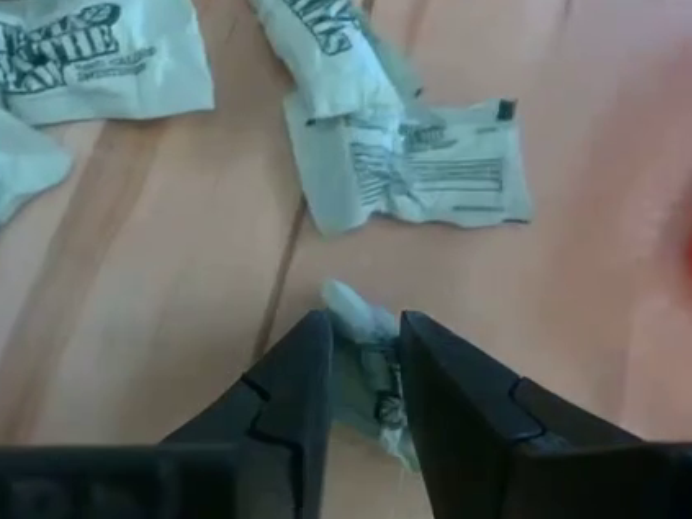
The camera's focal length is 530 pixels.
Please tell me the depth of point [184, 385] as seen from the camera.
0.101 m

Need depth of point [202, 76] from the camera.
0.108 m

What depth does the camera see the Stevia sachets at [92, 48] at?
0.103 m

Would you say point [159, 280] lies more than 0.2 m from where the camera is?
no

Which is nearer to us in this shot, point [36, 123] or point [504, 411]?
point [504, 411]

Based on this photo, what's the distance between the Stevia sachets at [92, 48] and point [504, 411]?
0.099 m

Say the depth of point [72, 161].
0.103 m

